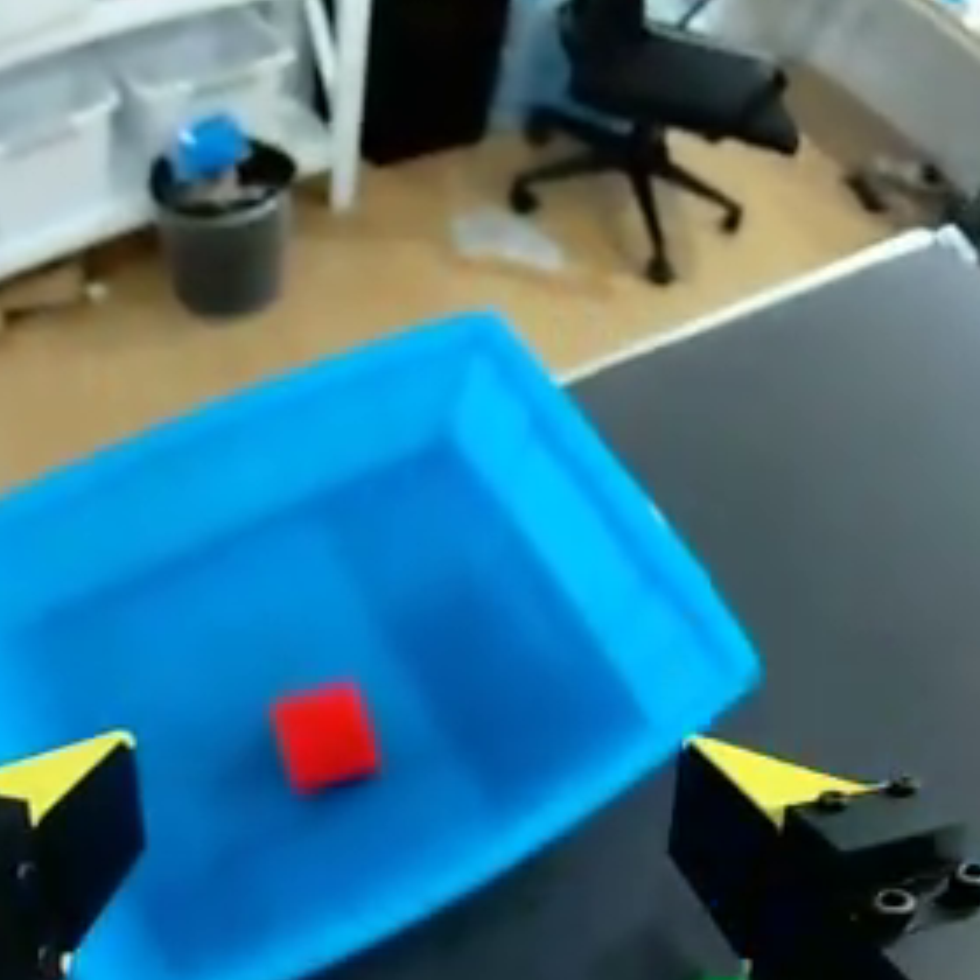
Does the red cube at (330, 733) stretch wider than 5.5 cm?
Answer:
No.
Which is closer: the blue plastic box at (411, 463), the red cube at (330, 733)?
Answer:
The red cube.
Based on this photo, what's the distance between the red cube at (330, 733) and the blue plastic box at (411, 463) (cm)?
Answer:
Approximately 12.9 cm.
